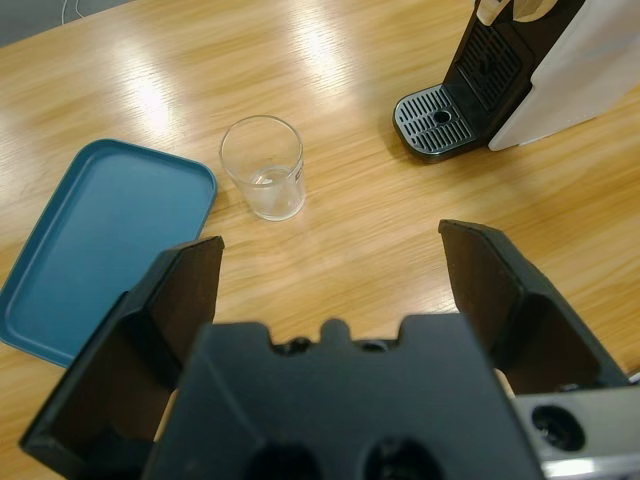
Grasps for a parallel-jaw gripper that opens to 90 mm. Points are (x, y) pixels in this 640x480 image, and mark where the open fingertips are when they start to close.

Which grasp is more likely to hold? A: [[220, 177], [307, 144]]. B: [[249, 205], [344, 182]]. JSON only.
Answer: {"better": "A", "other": "slips"}

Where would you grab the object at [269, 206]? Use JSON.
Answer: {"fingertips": [[217, 171], [308, 145]]}

